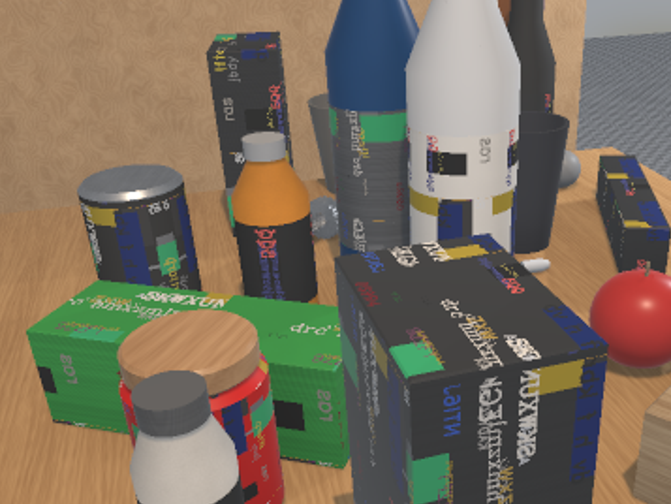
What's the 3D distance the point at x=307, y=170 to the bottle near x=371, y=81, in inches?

Roughly 19.0 inches in a straight line.

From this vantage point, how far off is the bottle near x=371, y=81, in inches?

Roughly 22.8 inches.

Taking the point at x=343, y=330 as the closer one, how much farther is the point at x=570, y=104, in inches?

Depth difference is 30.3 inches.

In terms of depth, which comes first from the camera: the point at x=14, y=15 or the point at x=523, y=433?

The nearer one is the point at x=523, y=433.

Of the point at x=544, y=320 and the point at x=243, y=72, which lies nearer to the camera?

The point at x=544, y=320 is in front.

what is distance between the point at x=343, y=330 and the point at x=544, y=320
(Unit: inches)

Just about 3.6 inches.

